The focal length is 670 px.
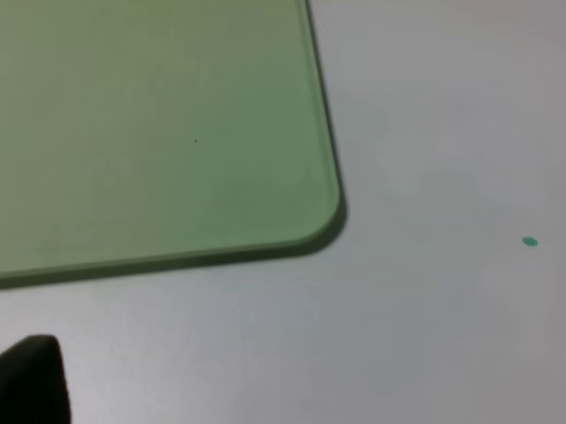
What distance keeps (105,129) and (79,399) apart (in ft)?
0.559

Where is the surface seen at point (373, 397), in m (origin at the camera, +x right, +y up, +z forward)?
(0.046, -0.095, 0.343)

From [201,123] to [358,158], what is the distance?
104mm

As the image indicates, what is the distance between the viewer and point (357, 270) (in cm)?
37.9

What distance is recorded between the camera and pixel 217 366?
1.153 feet

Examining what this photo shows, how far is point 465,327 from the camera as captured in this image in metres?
0.361

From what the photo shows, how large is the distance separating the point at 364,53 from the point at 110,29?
0.179 metres

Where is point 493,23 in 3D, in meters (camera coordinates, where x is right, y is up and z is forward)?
(0.150, 0.135, 0.476)

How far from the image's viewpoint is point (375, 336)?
14.13 inches

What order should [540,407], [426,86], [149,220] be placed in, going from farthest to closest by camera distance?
[426,86] → [149,220] → [540,407]

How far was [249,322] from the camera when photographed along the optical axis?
0.364 m

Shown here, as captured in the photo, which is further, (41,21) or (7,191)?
(41,21)

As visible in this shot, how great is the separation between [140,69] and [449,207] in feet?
0.735

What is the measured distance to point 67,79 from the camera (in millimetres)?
450

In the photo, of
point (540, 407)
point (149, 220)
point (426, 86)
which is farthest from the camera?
point (426, 86)

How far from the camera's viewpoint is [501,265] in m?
0.380

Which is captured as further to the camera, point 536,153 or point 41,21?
point 41,21

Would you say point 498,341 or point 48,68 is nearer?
point 498,341

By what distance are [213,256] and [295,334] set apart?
0.066 m

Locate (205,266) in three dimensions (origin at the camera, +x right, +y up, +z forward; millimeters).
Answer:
(-44, -31, 381)

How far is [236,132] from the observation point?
428mm

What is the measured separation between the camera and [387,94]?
17.49 inches

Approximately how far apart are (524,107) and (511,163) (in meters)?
0.046
